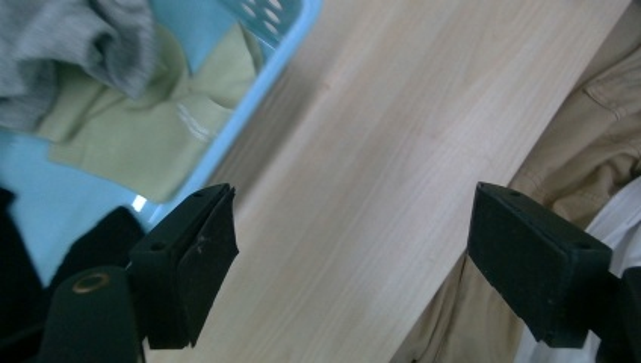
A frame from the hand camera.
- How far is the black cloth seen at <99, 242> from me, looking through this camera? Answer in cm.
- It's 19.2 cm away.
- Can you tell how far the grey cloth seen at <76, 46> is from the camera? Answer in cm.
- 15.3 cm or so.
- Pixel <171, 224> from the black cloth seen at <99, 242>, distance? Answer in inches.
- The distance is about 6.1 in.
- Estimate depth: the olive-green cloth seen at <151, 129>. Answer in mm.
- It's roughly 183 mm from the lens.
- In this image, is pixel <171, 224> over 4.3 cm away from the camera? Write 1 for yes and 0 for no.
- 1
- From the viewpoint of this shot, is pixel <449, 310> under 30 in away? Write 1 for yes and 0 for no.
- 1
